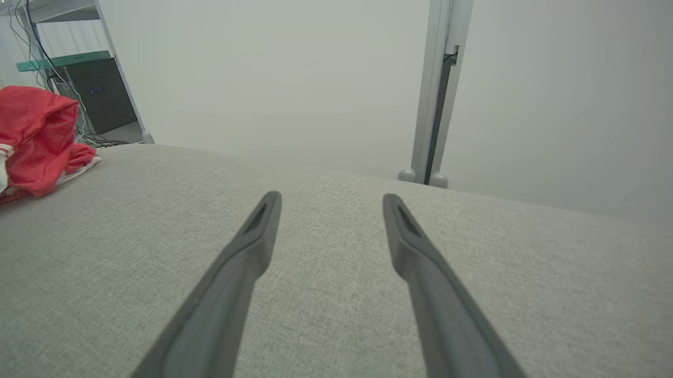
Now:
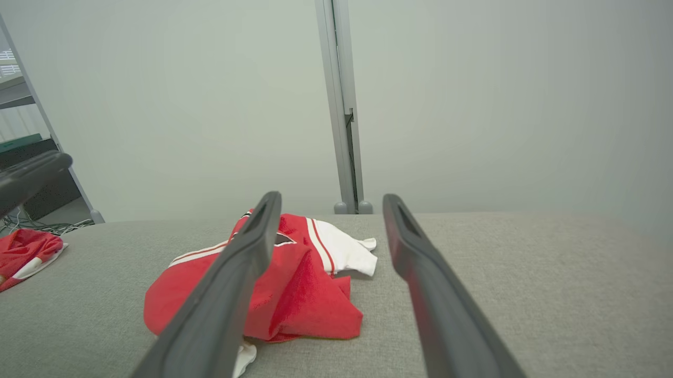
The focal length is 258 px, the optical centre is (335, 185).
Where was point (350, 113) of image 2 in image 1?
[453, 53]
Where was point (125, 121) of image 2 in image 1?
[182, 35]
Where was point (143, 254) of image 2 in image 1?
[173, 187]
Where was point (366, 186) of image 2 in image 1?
[446, 153]
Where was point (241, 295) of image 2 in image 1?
on the gripper
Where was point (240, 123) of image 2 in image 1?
[307, 50]
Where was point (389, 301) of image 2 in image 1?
[548, 359]
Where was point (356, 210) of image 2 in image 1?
[427, 181]
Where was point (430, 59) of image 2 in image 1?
out of view
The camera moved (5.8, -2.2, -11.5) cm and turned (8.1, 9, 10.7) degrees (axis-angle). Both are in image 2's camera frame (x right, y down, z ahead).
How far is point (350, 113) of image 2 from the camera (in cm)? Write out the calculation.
Same point in image 1: (453, 53)
Lens distortion: small
Corrected for the turn = (453, 53) rotated by (-8.1, -9, -10.7) degrees = (382, 87)
Shift in x = 382 - 350 = 32 px
Pixels from centre = 382 - 335 = 47 px
Depth = (focal length · move right - pixels from centre · move ahead) / shift = (258 · 5.8 - 47 · (-11.5)) / 32 = (1496.4 - (-540.5)) / 32 = 2036.9 / 32 = 63.7 cm
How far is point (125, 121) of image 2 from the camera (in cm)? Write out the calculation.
Same point in image 1: (182, 35)
Lens distortion: small
Corrected for the turn = (182, 35) rotated by (-8.1, -9, -10.7) degrees = (110, 101)
Shift in y = 101 - 121 = -20 px
Pixels from centre = 101 - 185 = -84 px
Depth = (focal length · move down - pixels from centre · move ahead) / shift = (258 · (-2.2) - (-84) · (-11.5)) / (-20) = (-567.6 - 966) / (-20) = -1533.6 / (-20) = 76.7 cm
